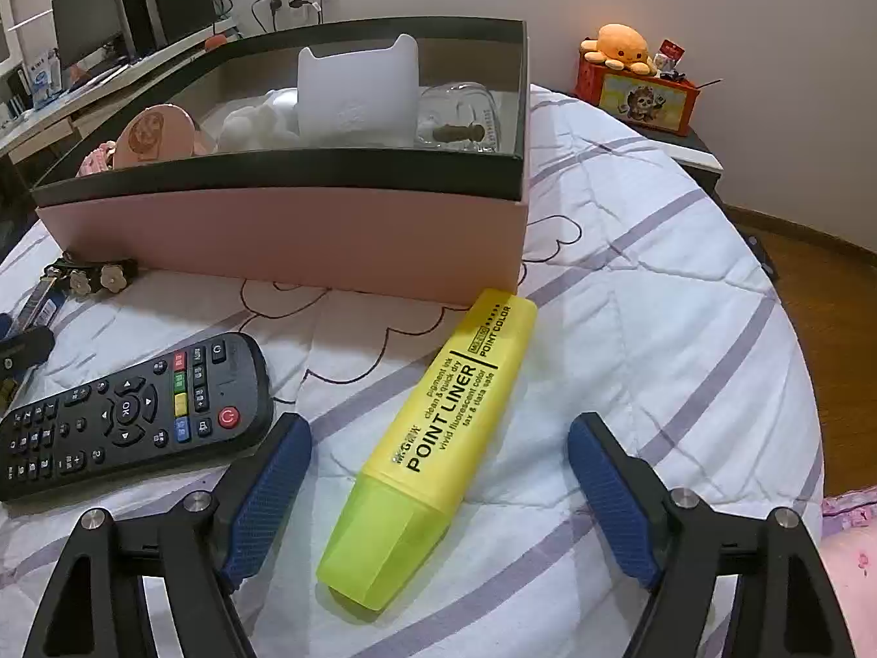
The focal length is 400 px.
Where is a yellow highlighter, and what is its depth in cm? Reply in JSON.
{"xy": [403, 502], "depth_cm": 8.6}
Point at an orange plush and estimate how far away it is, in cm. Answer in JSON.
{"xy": [619, 48], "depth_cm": 77.8}
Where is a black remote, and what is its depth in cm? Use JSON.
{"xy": [193, 403], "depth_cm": 11.0}
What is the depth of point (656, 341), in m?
0.126
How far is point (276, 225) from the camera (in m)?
0.127
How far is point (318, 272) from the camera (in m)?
0.142
